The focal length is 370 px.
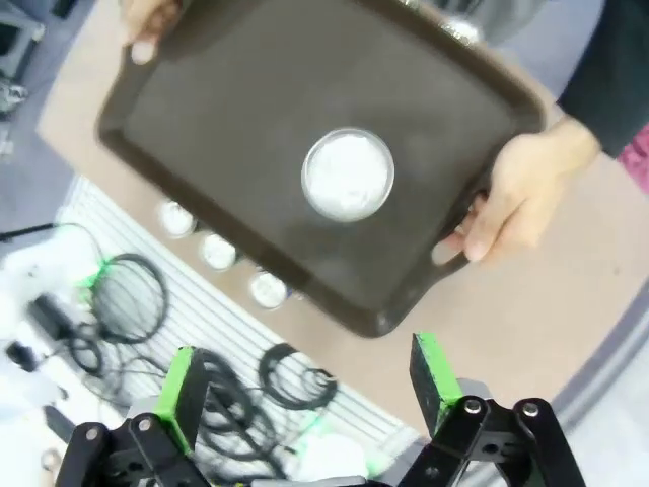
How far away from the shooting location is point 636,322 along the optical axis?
133.7cm

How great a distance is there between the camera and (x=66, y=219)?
32.24 inches

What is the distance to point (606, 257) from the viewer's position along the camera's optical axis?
0.499 metres

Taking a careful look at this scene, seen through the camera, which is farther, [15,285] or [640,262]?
[15,285]

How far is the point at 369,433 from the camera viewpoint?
2.626ft

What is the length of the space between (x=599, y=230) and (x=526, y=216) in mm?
369

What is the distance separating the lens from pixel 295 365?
785 mm

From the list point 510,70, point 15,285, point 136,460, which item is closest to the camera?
point 136,460

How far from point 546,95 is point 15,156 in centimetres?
268.7

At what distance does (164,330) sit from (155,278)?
136 millimetres

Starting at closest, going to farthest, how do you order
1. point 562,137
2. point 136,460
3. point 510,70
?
point 136,460 → point 562,137 → point 510,70

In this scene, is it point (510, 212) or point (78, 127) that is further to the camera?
point (78, 127)

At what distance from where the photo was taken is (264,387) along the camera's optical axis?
31.77 inches

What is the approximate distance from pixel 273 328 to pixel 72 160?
1.792 ft

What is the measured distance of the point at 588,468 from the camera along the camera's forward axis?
1.126 metres

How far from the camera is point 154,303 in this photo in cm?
82.1

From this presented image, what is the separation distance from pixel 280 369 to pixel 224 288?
273 millimetres

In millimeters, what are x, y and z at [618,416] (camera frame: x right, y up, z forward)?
(1336, -741, 1175)

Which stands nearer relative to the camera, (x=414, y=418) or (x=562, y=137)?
(x=562, y=137)

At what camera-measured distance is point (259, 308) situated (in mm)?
620

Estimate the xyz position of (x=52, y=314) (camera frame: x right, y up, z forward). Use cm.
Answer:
(-80.9, -17.7, 86.9)

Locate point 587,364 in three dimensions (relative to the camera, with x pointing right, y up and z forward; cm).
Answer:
(127.2, -53.7, 141.4)

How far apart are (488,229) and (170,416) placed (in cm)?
26.3
